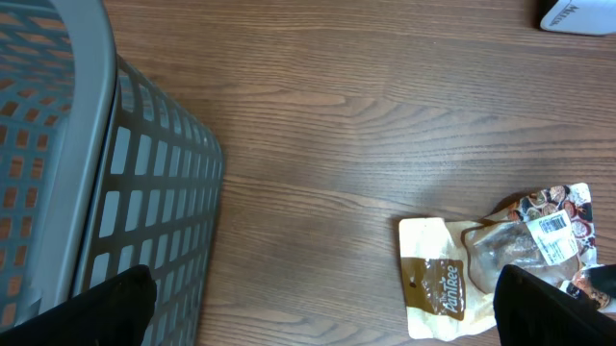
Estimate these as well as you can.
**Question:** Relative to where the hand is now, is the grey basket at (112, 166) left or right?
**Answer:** left

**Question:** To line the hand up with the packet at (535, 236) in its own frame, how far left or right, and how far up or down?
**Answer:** right by 9.6 inches and down by 5.3 inches

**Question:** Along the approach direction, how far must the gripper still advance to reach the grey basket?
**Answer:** 3.2 inches

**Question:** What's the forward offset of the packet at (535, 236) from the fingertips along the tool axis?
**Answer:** 7.9 inches

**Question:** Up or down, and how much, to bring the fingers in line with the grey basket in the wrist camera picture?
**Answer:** up by 0.1 inches

